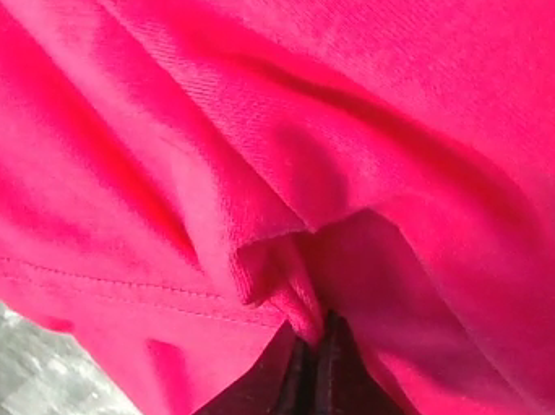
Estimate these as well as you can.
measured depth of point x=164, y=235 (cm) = 14.6
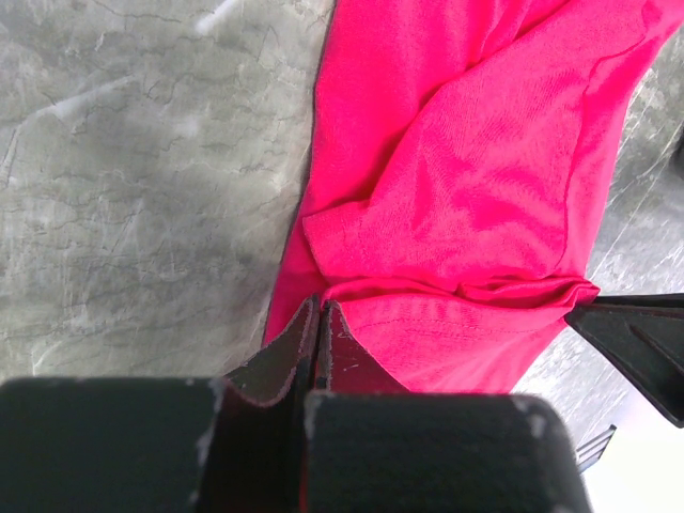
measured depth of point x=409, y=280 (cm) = 18.5
